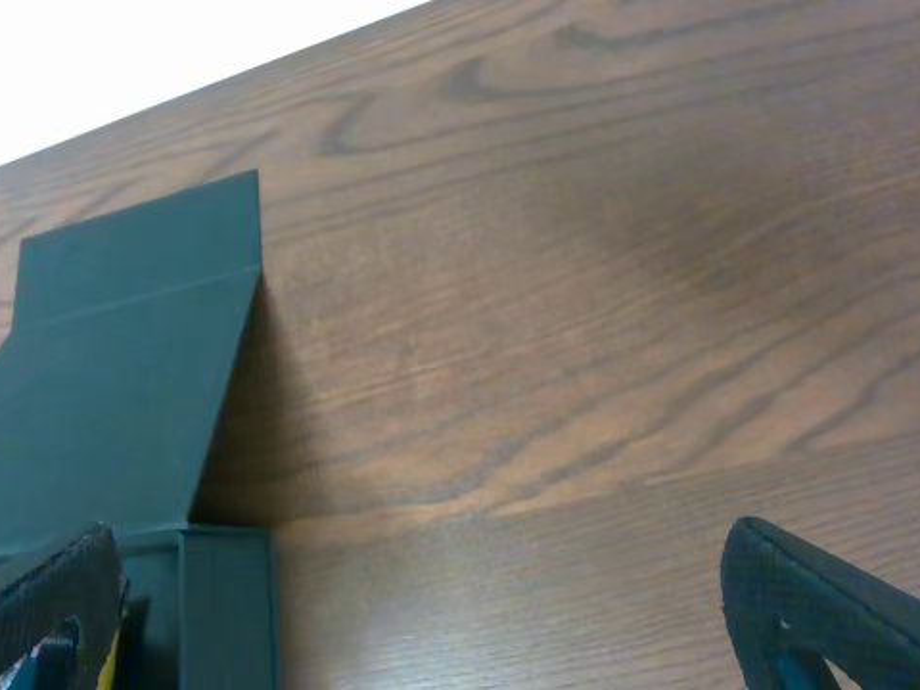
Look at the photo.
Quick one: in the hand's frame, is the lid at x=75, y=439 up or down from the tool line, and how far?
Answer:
down: 11.3 cm
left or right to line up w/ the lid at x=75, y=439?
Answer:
left
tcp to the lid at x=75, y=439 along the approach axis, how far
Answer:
approximately 20.5 cm
